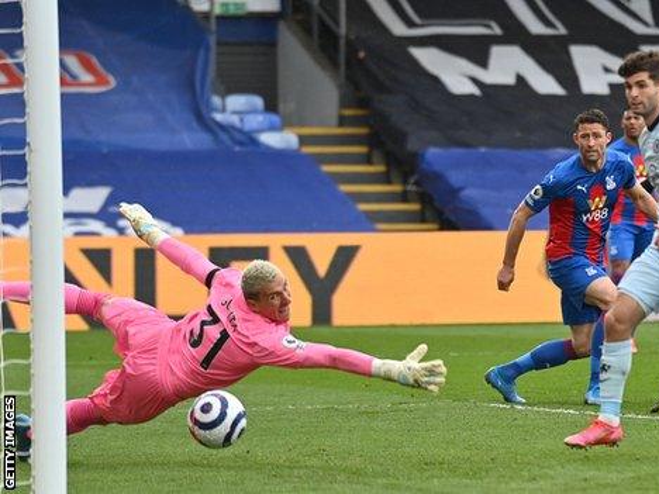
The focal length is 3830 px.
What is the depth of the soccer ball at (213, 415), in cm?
1879.7
